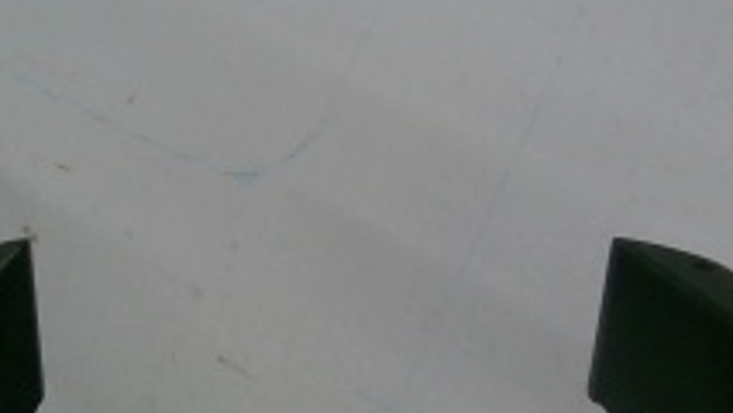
The spot at pixel [603, 239] is at a depth of 0.28 m.
The spot at pixel [376, 49] is at a depth of 0.30 m.
The spot at pixel [483, 366] is at a depth of 0.27 m.
The spot at pixel [369, 170] is at a depth of 0.29 m.
The spot at pixel [163, 287] is at a depth of 0.28 m.
The spot at pixel [700, 5] is at a depth of 0.31 m.
The camera sees the spot at pixel [283, 308] at a depth of 0.28 m.
